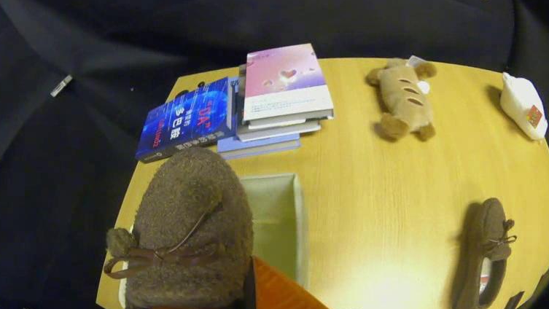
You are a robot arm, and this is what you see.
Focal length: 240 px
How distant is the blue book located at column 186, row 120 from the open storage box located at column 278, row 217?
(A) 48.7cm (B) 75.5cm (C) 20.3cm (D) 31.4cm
D
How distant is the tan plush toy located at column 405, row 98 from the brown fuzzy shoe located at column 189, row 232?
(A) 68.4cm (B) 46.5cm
B
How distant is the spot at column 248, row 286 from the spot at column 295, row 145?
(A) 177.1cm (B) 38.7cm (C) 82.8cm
B
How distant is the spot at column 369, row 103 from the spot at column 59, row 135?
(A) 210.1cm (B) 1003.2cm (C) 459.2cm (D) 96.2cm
D
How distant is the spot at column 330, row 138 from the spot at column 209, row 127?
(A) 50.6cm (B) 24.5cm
B
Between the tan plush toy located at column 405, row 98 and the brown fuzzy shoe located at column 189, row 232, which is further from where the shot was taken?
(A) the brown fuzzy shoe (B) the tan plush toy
B
